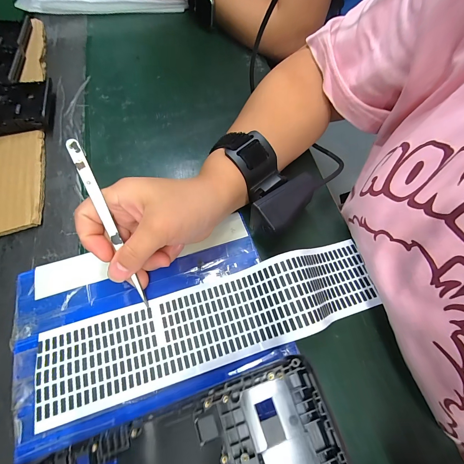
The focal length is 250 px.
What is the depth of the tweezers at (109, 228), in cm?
18.9
